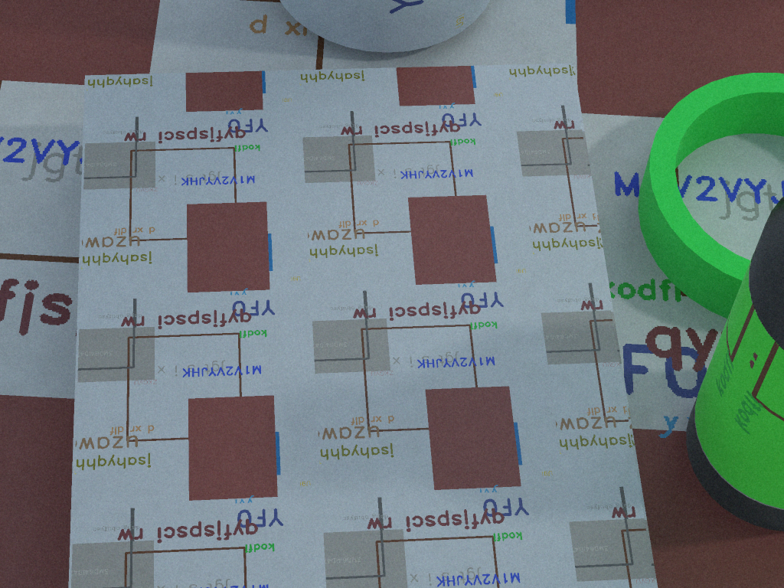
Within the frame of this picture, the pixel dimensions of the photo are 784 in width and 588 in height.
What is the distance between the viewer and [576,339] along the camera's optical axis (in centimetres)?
55.0

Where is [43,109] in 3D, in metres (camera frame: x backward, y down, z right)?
(-0.631, -0.067, -0.126)

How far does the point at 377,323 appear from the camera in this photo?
21.67 inches

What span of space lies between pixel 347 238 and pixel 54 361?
0.345 ft

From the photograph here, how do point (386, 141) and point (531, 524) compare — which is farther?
point (386, 141)

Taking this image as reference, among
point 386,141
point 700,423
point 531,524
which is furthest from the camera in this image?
point 386,141

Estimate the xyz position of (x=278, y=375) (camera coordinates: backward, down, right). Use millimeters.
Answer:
(-539, 25, -35)

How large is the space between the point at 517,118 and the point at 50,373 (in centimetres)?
17.9

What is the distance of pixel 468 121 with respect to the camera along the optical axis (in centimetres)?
59.5

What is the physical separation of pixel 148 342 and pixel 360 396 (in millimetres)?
69

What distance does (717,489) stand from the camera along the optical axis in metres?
0.55

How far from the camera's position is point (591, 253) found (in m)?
0.57

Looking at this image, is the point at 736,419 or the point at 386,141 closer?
the point at 736,419

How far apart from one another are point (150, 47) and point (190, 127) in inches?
2.89

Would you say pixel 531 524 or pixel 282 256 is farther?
pixel 282 256

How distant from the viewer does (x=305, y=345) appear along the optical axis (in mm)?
545

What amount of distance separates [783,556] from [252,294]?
18.7 cm

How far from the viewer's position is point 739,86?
0.62 metres

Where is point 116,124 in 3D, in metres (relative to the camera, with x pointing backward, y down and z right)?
(-0.588, -0.057, -0.093)

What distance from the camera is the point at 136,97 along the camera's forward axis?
23.40 inches

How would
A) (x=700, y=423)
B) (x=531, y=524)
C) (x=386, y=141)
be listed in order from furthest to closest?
(x=386, y=141)
(x=700, y=423)
(x=531, y=524)

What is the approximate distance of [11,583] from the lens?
1.749 feet

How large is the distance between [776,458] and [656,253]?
0.357 feet
